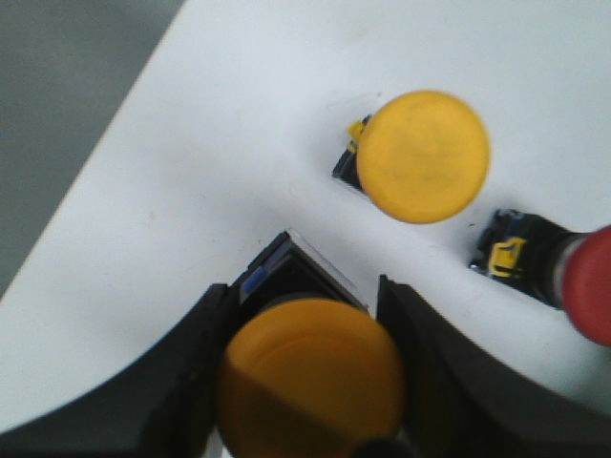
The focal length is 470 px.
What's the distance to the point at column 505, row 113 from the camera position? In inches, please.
8.2
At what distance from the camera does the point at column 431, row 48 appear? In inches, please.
8.0
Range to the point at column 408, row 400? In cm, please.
9.1
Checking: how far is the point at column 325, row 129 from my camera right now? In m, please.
0.206
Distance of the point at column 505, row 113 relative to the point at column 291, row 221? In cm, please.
10.5
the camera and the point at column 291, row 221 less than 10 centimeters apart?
no
